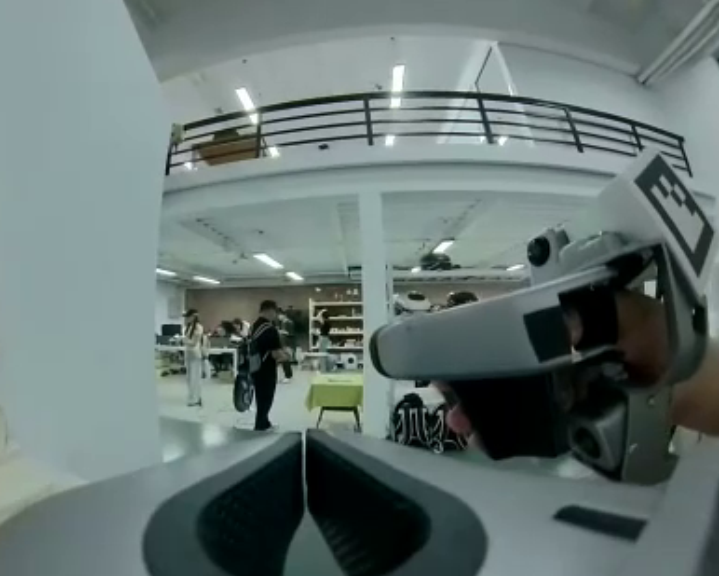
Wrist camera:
[request] Depth reading at the point at (349,60), in m?
[reply] 3.60
[request] Guess how far the point at (431,123) is from the lens. (Unit: m)
[reply] 3.30
[request] Can you tell if the point at (254,125) is more than 1m away from the camera? (Y/N)
[reply] Y
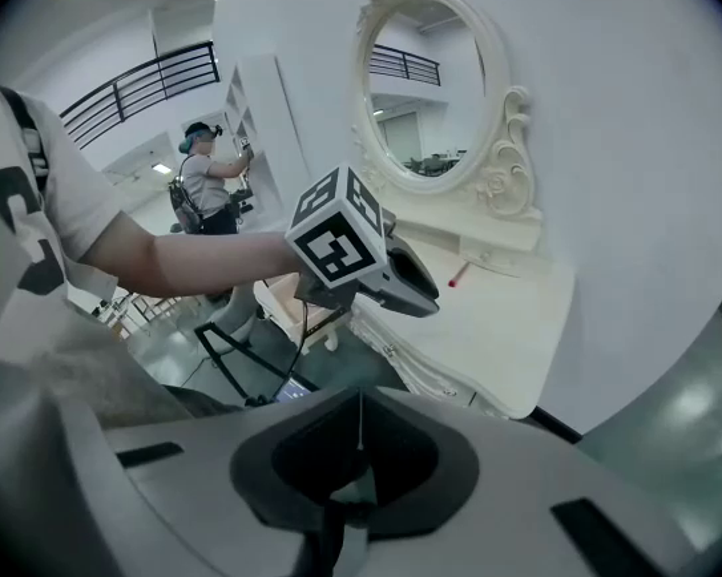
[request] Depth reading at the point at (511,217), in m?
[reply] 0.44
[request] Guess how far the point at (257,214) is from the lens. (Unit: m)
[reply] 2.12
[request] Can you tell if the point at (253,214) is more than 0.97m away from the camera? (Y/N)
[reply] Y
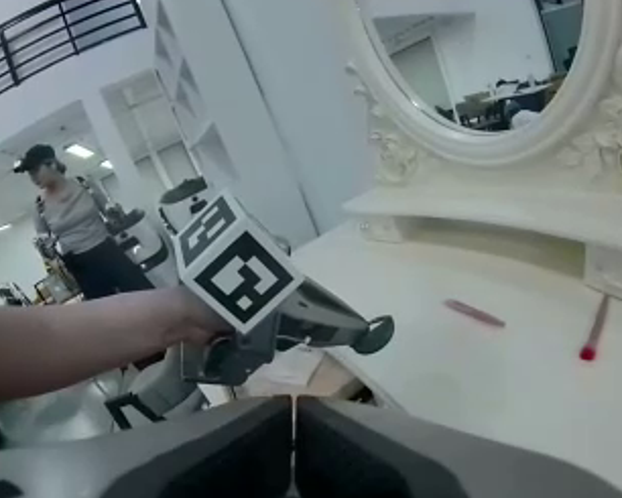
[request] Depth reading at the point at (273,305), in m?
[reply] 0.22
[request] Guess how far the point at (385,159) is from the lens. (Unit: m)
[reply] 0.73
[request] Can you tell if the point at (66,143) is more than 2m away from the camera? (Y/N)
[reply] Y
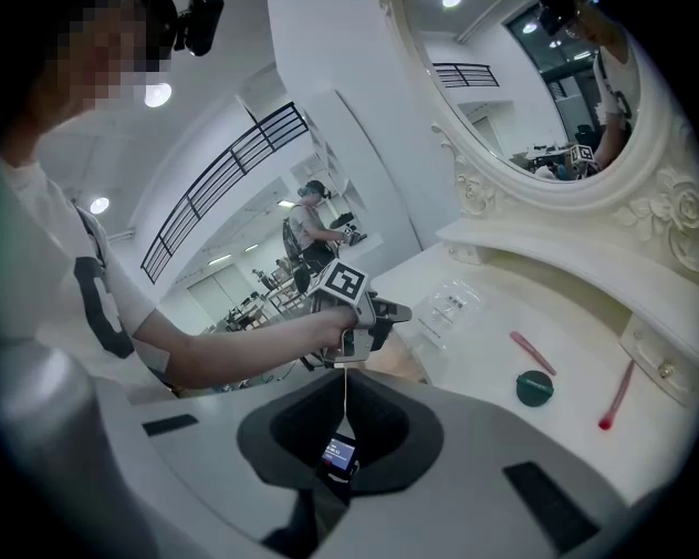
[request] Depth reading at the point at (446,177), in m?
[reply] 0.54
[request] Guess how far the point at (238,209) is from the lens. (Unit: m)
[reply] 2.98
[request] Can you tell if the point at (243,159) is more than 1.1m away from the camera? (Y/N)
[reply] Y
